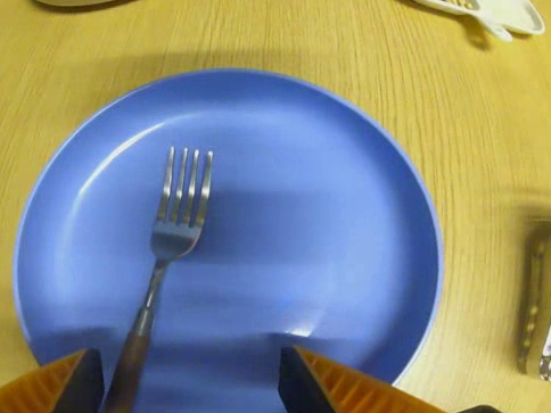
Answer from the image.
Tell me if the blue plate at (342, 178) is nearer to the camera than 10 centimeters. Answer yes or no.
No
Tell me if point (216, 216) is nearer to the camera than 40 centimeters. Answer yes or no.
Yes
Tell me if point (59, 364) is nearer to the camera than 4.6 centimeters. Answer yes or no.
No
Tell me if point (410, 104) is nearer to the camera than 30 centimeters. Answer yes or no.
Yes
